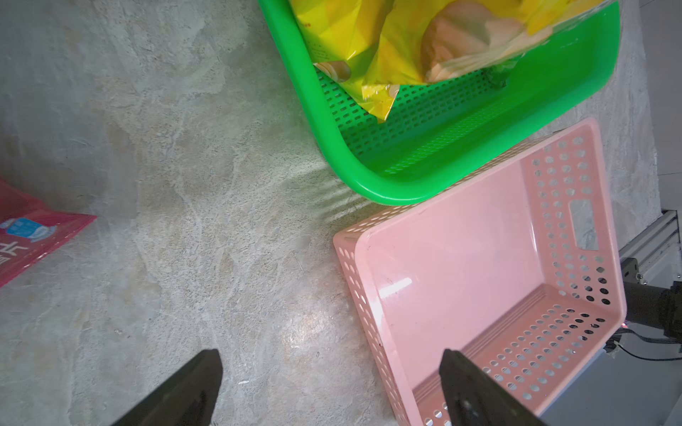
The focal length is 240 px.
* **the pink basket located at [470, 271] separation from fingertips:** 28.8 cm
